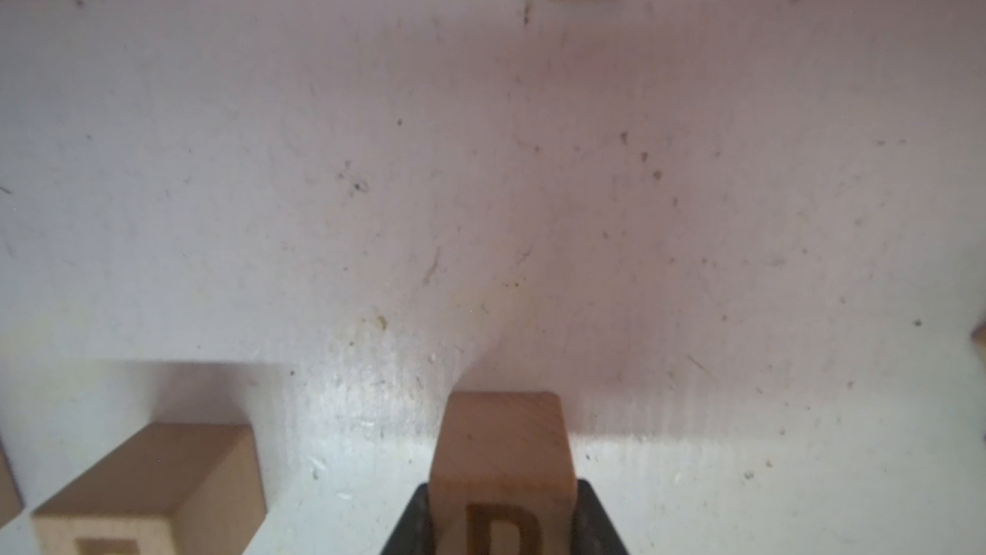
**Question:** How far away is the block located at 500,488 from the hand's fingertips?
**Answer:** 0.018 m

